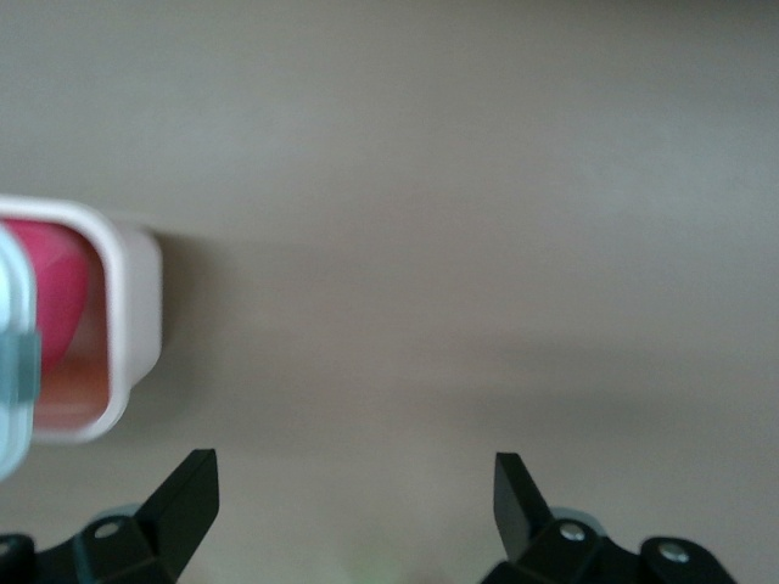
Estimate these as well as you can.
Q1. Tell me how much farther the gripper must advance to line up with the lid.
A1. It's 22.7 cm.

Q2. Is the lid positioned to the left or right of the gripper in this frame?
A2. It's left for the lid.

